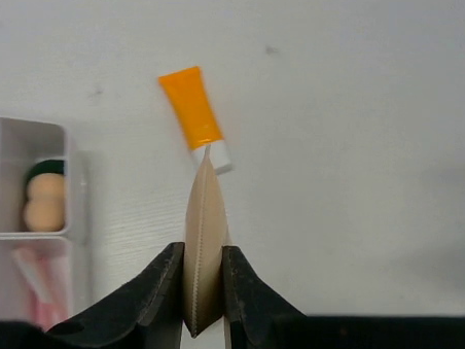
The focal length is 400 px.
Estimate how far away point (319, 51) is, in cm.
44.8
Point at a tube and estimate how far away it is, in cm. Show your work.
Location: (184, 86)
Endpoints: (182, 127), (214, 116)
Span in pixels = sqrt((214 - 182)^2 + (127 - 116)^2) = 34 px
Actual span: about 3.4 cm
Depth = focal length * actual span / span in pixels = 400 * 3.4 / 34 = 40.0 cm
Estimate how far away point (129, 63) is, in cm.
42.4
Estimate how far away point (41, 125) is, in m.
0.326
